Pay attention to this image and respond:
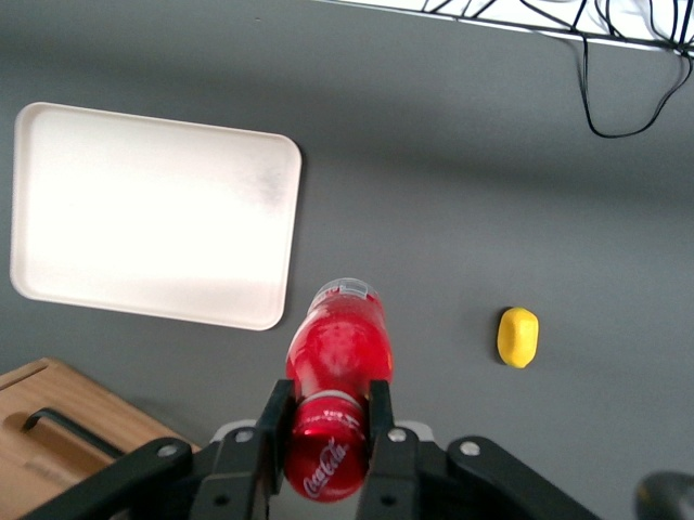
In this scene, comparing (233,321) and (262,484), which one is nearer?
(262,484)

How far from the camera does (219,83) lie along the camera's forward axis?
1.809ft

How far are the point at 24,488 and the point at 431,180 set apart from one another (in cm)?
58.3

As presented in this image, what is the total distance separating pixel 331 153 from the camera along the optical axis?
0.56 metres

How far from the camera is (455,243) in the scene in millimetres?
575

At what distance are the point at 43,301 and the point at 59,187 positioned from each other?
0.535 feet

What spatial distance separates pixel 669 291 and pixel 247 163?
0.61 metres

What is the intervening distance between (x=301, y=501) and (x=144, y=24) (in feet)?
2.31

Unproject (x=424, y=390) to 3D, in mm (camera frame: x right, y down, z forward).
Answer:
(104, 187, 599)

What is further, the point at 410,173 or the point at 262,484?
the point at 410,173

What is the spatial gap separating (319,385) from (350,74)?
1.614 feet

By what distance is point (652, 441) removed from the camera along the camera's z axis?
0.61m

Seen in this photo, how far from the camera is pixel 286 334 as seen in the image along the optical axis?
0.59 metres

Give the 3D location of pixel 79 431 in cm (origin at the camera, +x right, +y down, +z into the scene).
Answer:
(-31.9, 20.1, 48.5)

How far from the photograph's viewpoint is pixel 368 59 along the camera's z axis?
0.55 meters

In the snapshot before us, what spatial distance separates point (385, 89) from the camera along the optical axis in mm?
552

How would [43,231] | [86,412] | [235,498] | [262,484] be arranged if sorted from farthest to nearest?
[43,231], [86,412], [262,484], [235,498]

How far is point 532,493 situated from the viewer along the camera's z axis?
0.277 ft

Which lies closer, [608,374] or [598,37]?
[598,37]

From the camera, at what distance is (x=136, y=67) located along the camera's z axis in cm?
54.9

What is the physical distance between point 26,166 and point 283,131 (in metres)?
0.35

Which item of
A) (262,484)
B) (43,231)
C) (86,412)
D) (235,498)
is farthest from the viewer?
(43,231)

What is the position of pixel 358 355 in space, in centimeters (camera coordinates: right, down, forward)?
(0.3, 3.9, 17.3)
